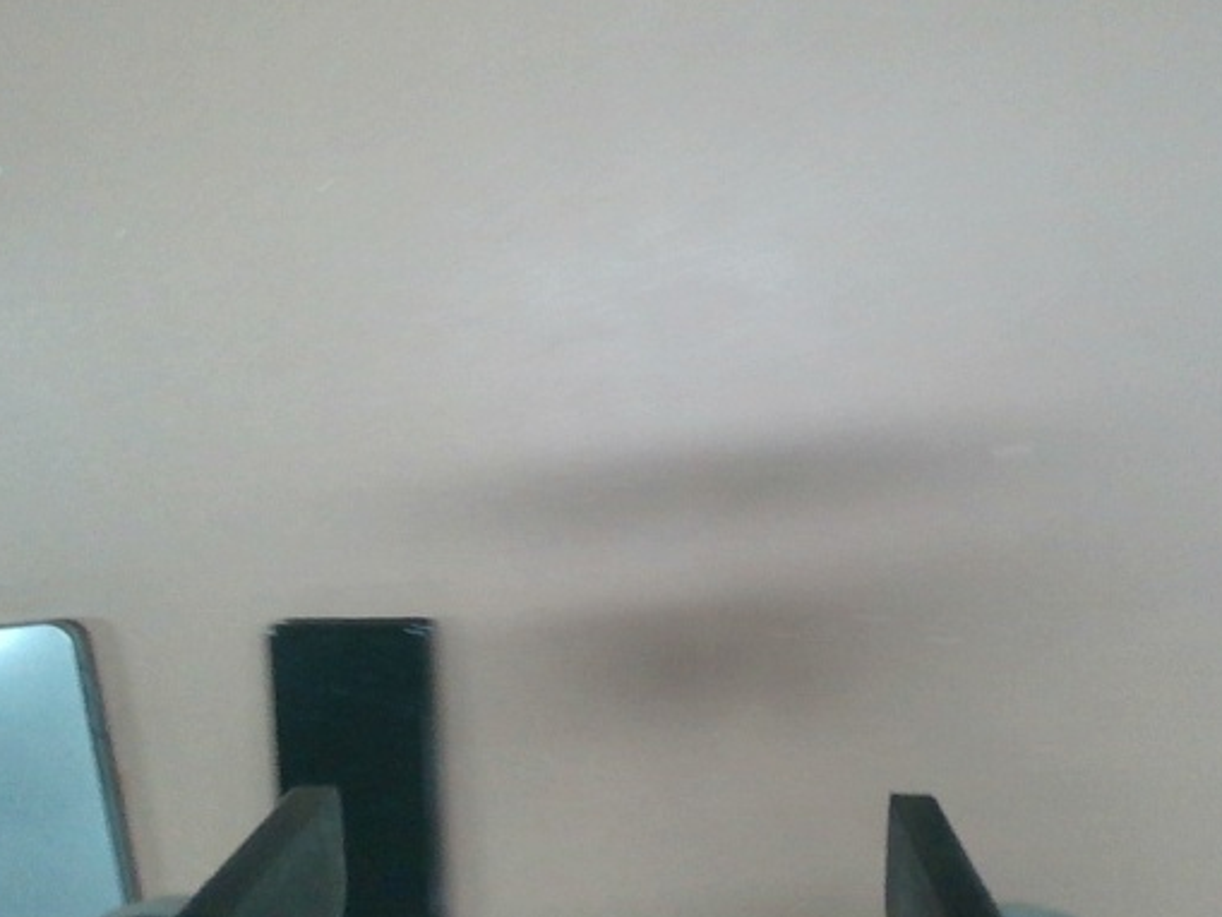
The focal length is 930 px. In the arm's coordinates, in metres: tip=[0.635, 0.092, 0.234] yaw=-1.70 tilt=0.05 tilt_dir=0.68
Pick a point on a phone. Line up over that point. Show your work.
Phone: pixel (8, 798)
Where the gripper would land: (672, 572)
Error right in the image ≈ -0.294 m
Error up in the image ≈ -0.099 m
Image right, in the arm's axes = (cos(yaw), sin(yaw)) = (cos(-1.70), sin(-1.70)) = (-0.129, -0.992)
Image up, in the arm's axes = (-sin(yaw), cos(yaw)) = (0.992, -0.129)
Move = error right * image right + error up * image up = -0.294 * (-0.129, -0.992) + (-0.099) * (0.992, -0.129) = (-0.060, 0.304) m
New position = tip + move = (0.635, 0.092) + (-0.060, 0.304) = (0.575, 0.396) m
Length of the move = sqrt((-0.060)^2 + 0.304^2) = 0.310 m
Lined up before moving (within 0.02 m)? 0.310 >= 0.02, so no
